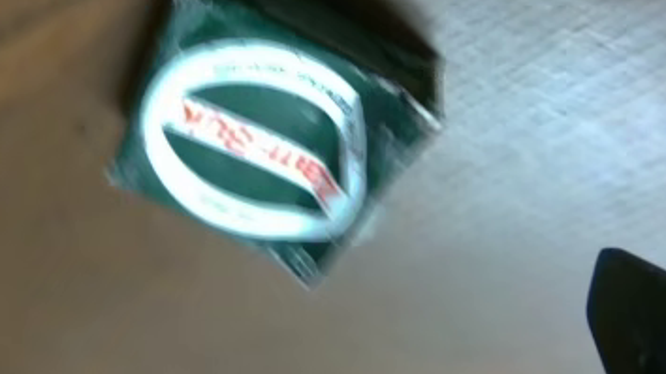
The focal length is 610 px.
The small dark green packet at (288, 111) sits 2 inches from the gripper's fingertips.
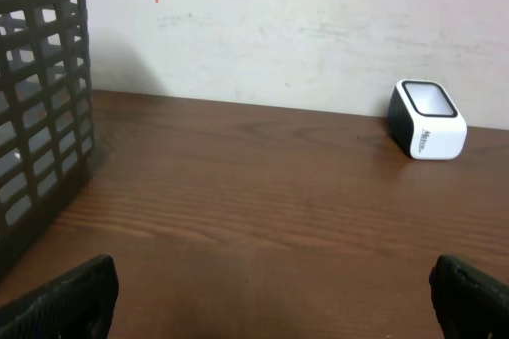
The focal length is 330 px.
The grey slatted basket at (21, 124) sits 10 inches from the gripper's fingertips.
